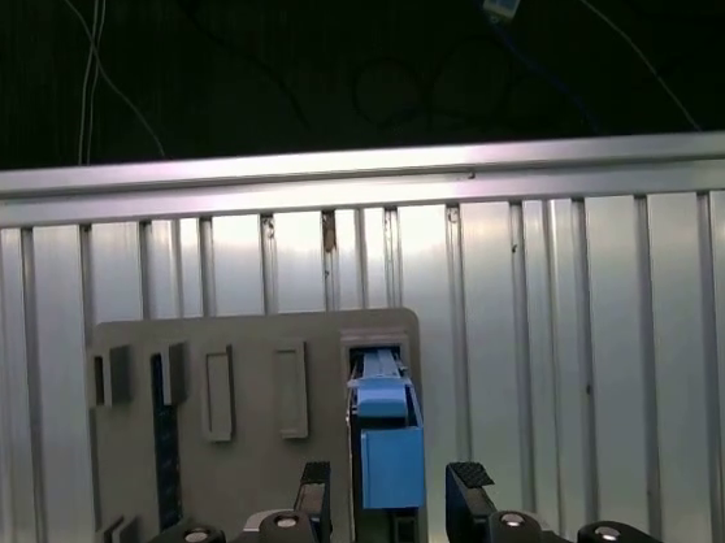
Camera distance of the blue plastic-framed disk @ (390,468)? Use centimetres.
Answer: 16.9cm
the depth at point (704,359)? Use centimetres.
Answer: 32.9cm
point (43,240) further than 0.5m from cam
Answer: No
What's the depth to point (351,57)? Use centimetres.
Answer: 117.8cm
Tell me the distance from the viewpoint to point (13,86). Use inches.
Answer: 47.5in
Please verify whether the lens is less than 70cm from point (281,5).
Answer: No
